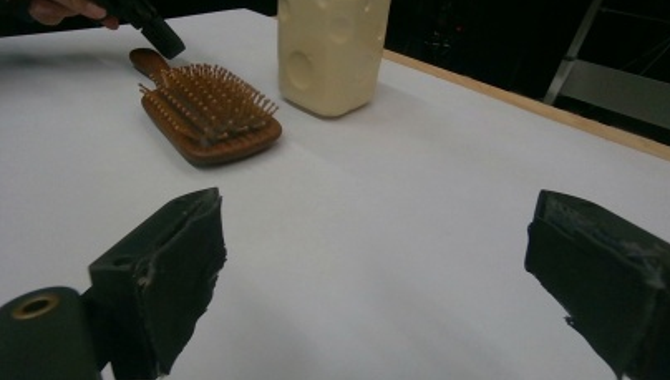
Who's farther from the camera here, point (103, 345) or point (523, 47)?

My answer is point (523, 47).

Estimate the camera's range to point (495, 306). No need to be exact.

Close to 197 mm.

Range to point (95, 322)? No need to be exact.

The camera is 62 mm from point (95, 322).

How far is point (370, 67) from point (495, 306)? No need to be exact.

Best guess: 235 mm.

distance from camera to point (319, 352)? No need to be exact.

I'd say 169 mm.

Work out how far point (319, 352) is from point (523, 47). No need to be exact.

Somewhere around 1812 mm.

Point (443, 282) and point (103, 345): distance? No need to be exact.

178 mm or so.

